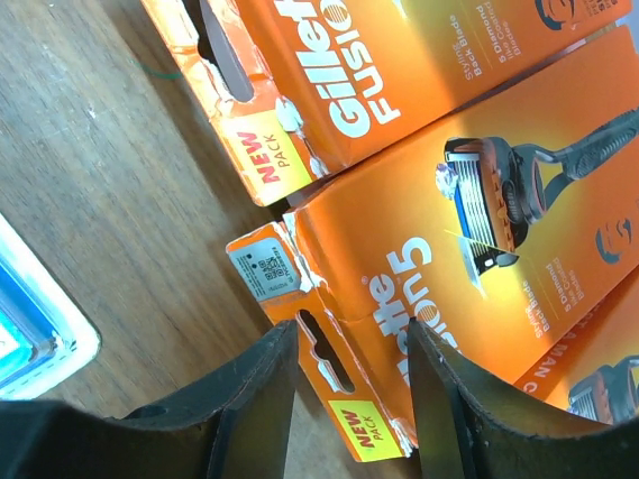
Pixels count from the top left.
Moving the orange pack at [489, 229] over to the white-and-blue blister pack at [43, 339] requires a horizontal shift in the frame to the left.
Toward the orange pack at [489, 229], the white-and-blue blister pack at [43, 339] must move in the image in this vertical direction: up.
